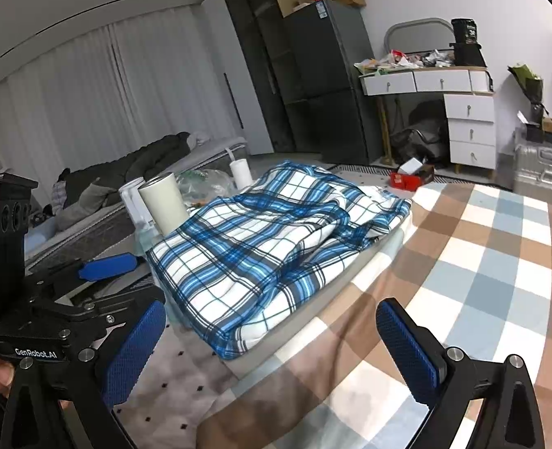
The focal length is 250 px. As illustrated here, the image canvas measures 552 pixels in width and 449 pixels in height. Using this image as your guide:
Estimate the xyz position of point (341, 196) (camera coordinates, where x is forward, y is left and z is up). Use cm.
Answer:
(35.2, -9.5, 4.0)

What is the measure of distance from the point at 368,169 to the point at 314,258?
64.51 inches

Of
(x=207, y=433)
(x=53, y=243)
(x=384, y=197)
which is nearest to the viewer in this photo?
(x=207, y=433)

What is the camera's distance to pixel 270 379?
0.719 feet

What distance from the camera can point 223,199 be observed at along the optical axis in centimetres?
45.1

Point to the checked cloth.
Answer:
[490,290]

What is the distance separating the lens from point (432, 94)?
1.330 metres

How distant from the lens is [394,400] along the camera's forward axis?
162 mm

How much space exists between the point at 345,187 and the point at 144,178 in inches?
53.75

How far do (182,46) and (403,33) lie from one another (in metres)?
2.491

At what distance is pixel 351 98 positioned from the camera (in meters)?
1.594

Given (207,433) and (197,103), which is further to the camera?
(197,103)

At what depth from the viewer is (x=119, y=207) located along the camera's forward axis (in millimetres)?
1175

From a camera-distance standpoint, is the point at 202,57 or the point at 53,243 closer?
the point at 53,243

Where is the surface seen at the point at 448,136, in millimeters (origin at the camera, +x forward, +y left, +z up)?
(1307, -1155, 581)

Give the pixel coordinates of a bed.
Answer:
(99, 226)

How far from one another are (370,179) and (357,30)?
123.3 centimetres

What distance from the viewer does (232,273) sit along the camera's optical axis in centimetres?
27.2

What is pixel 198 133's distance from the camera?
2.072 m
